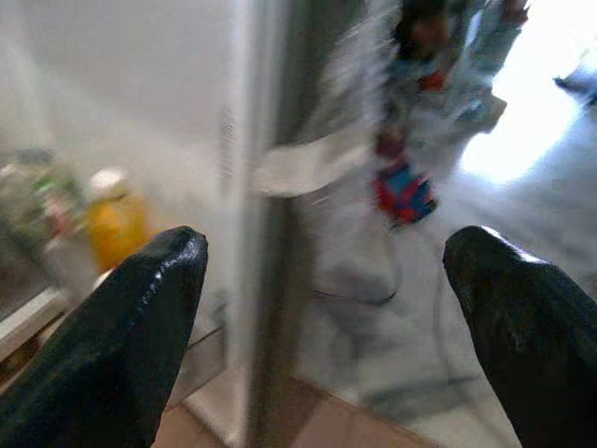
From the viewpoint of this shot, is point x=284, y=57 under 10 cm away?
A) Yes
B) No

B

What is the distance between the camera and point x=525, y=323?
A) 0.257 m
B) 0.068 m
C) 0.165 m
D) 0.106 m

B

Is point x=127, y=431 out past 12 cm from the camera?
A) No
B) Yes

A

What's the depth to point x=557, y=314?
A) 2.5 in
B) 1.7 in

A

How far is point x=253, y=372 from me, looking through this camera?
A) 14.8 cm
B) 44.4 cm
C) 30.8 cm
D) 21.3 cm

B

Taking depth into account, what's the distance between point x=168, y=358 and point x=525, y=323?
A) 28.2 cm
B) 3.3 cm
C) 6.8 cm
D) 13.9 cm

C

